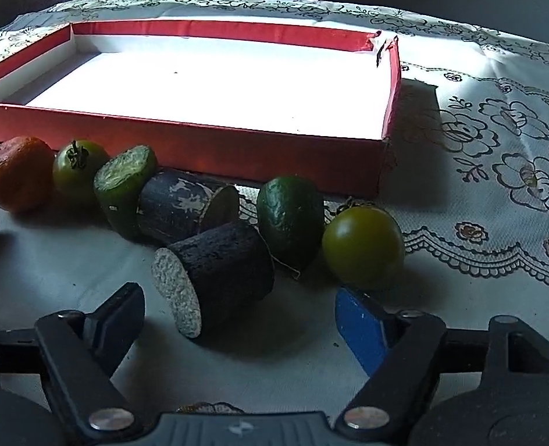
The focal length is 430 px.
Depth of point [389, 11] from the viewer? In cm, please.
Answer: 56.9 centimeters
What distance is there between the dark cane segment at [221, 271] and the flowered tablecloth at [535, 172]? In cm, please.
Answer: 23.3 centimeters
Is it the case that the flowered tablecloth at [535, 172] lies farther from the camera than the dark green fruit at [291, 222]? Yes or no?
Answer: yes
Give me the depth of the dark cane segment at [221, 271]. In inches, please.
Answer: 5.9 inches
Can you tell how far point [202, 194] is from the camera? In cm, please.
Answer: 17.8 centimeters
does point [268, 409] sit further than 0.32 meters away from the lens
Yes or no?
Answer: no
